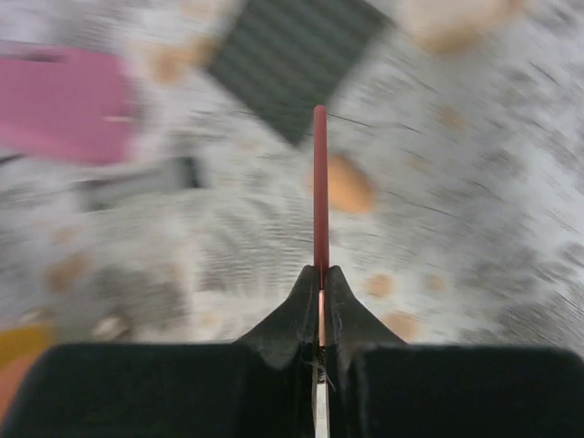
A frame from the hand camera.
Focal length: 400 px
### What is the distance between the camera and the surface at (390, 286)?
around 32.8 cm

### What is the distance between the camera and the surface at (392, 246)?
around 32.3 cm

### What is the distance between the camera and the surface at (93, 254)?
around 46.5 cm

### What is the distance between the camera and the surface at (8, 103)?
around 32.3 cm

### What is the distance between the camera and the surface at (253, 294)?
around 38.4 cm

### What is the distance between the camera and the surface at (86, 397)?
around 3.2 cm

